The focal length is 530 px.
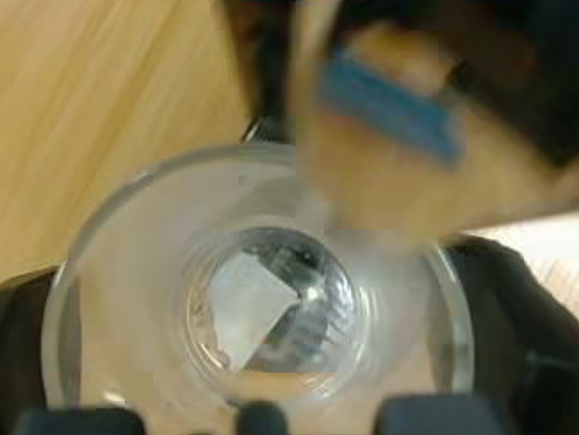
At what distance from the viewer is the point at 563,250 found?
0.721ft

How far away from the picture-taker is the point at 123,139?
22.1cm

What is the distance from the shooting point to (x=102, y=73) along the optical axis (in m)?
0.22

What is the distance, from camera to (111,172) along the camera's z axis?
8.62 inches

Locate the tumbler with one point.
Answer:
(257, 302)

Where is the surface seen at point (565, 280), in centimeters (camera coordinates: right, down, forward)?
(11.0, 2.6, 21.8)

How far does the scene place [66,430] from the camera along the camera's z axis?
5.2 cm

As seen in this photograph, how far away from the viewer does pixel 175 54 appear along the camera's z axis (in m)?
0.23

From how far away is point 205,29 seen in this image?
0.747 ft

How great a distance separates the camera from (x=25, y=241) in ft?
0.70

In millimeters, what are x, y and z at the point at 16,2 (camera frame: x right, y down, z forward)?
(-114, -89, 227)
